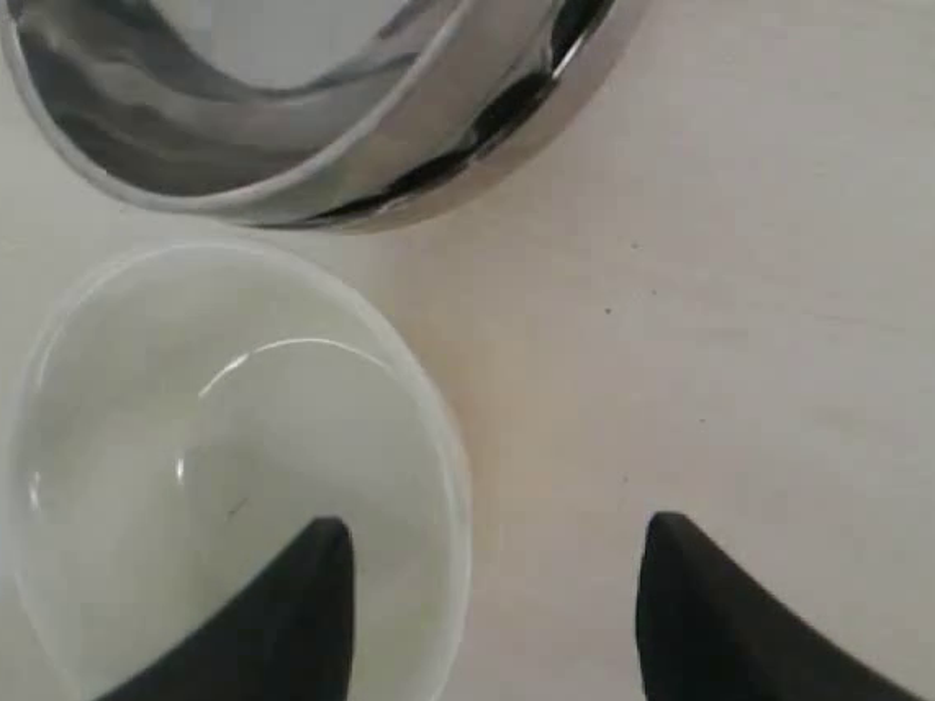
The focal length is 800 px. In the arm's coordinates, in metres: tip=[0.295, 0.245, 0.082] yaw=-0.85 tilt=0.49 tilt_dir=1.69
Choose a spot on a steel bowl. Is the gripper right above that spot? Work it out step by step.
Steel bowl: at (460, 85)
Going straight down, the gripper lands at: (631, 464)
Offset right in the image: about -0.008 m
Offset up in the image: about 0.071 m
Image right, in the arm's axes = (cos(yaw), sin(yaw)) = (cos(-0.85), sin(-0.85)) = (0.660, -0.751)
Image up, in the arm's axes = (-sin(yaw), cos(yaw)) = (0.751, 0.660)
Move = offset right * image right + offset up * image up = -0.008 * (0.660, -0.751) + 0.071 * (0.751, 0.660) = (0.048, 0.053) m
Goal = tip + move = (0.295, 0.245) + (0.048, 0.053) = (0.343, 0.298) m
Length of the move = sqrt(0.048^2 + 0.053^2) = 0.072 m
Lined up (within 0.02 m)? 0.072 >= 0.02, so no
